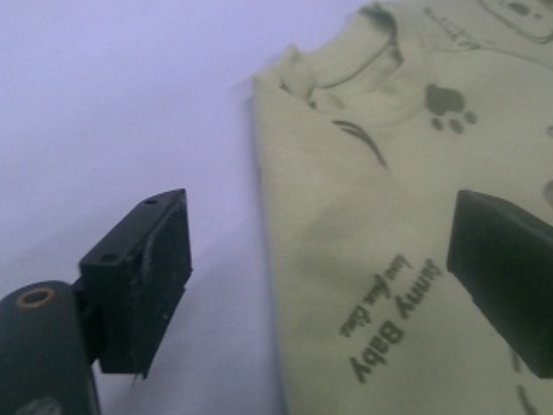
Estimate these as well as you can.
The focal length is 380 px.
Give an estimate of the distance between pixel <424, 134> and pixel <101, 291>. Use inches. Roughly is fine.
About 6in
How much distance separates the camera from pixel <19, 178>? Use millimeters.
About 129mm
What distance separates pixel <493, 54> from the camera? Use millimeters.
About 209mm
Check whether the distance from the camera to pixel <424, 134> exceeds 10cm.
Yes
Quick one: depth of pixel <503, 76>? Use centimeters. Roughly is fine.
About 20cm
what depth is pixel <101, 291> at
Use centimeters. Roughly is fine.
About 6cm
